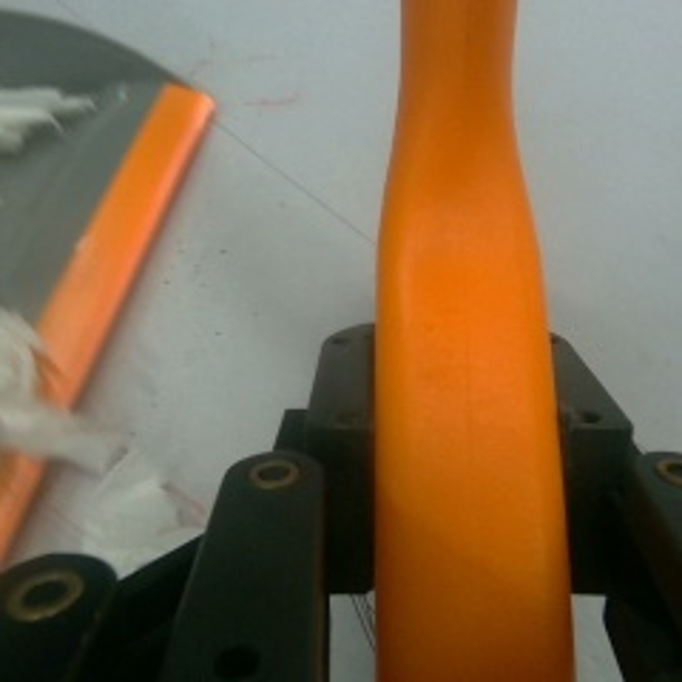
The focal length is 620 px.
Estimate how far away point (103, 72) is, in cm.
22.3
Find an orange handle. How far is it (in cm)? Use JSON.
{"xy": [473, 581], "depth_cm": 6.9}
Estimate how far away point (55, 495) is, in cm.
16.6
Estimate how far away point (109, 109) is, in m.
0.215
